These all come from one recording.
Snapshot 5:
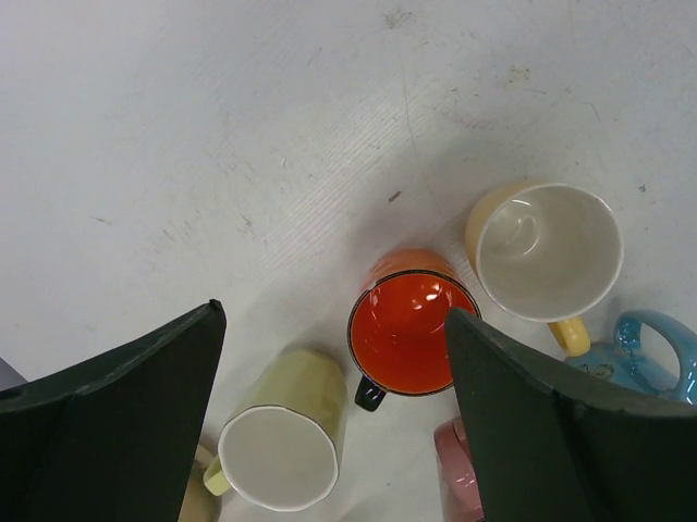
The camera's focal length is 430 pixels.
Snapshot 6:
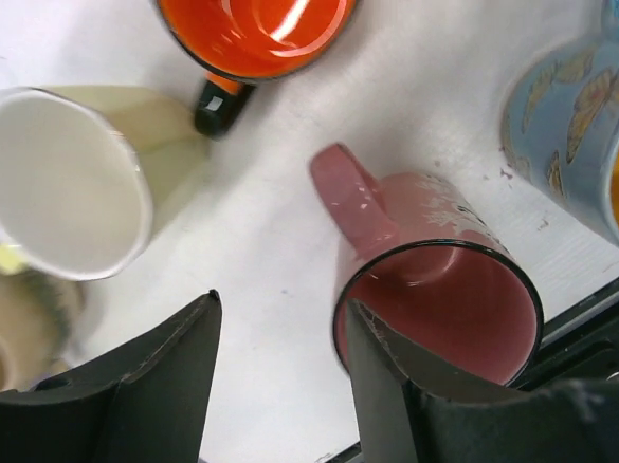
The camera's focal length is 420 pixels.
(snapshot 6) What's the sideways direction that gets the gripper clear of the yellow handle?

right

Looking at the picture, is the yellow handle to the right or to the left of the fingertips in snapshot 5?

right

